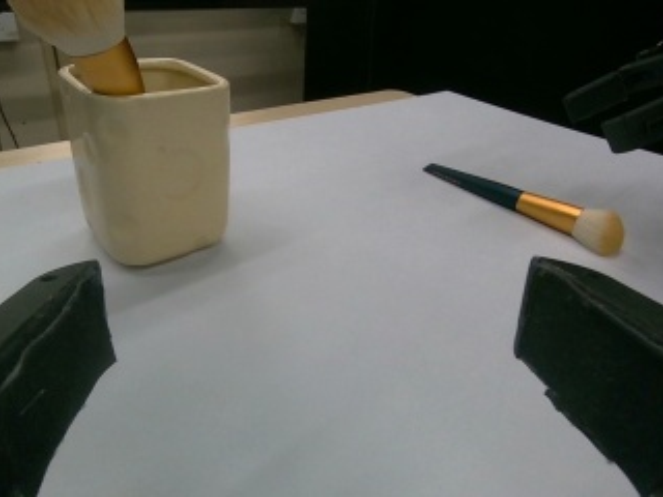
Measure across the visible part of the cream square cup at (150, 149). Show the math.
Actual size ≈ 13.0 cm
Endpoints: (142, 61), (162, 259)
Size in pixels = √((162 - 142)² + (259 - 61)²) = 199 px
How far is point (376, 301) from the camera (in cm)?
27.3
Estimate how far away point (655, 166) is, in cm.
48.5
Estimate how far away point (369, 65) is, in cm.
151.6
